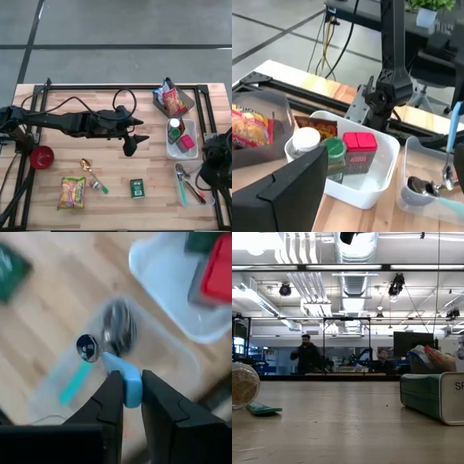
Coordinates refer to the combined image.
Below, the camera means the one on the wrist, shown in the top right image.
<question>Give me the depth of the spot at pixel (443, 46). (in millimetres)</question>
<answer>321</answer>
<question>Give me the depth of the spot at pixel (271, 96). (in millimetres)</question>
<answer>508</answer>
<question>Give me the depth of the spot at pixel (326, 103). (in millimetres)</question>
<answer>615</answer>
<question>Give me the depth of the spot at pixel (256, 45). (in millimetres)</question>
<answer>2568</answer>
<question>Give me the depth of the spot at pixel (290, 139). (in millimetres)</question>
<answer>406</answer>
